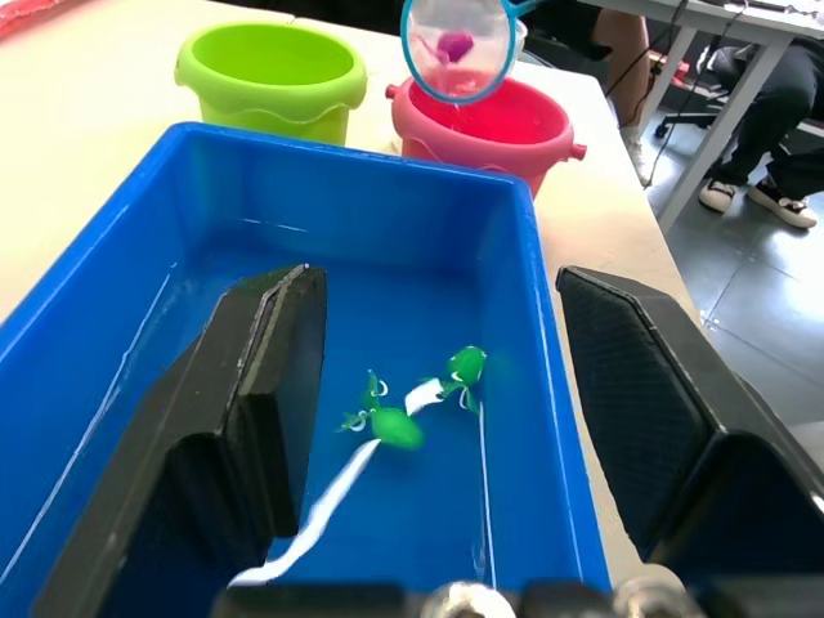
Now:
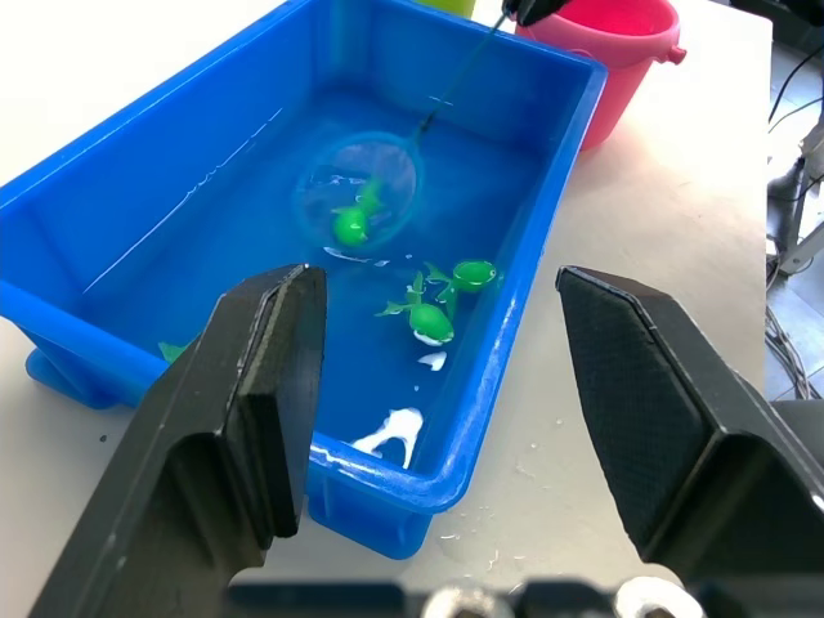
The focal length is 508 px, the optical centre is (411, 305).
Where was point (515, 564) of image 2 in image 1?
out of view
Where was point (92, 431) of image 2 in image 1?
out of view
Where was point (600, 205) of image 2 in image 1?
hidden
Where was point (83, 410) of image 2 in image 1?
out of view
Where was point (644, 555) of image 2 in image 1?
on the gripper
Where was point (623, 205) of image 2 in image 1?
hidden
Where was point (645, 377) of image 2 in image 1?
on the gripper
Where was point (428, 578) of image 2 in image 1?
out of view
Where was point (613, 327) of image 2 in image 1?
on the gripper
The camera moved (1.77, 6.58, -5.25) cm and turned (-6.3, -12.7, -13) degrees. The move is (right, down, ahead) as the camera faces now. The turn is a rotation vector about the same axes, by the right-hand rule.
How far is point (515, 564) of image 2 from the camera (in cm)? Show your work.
Match in image 1: out of view, so can't triangulate
Depth ~ 19.4 cm
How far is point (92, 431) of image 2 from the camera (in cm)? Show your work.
Match in image 1: out of view, so can't triangulate
Depth ~ 19.6 cm
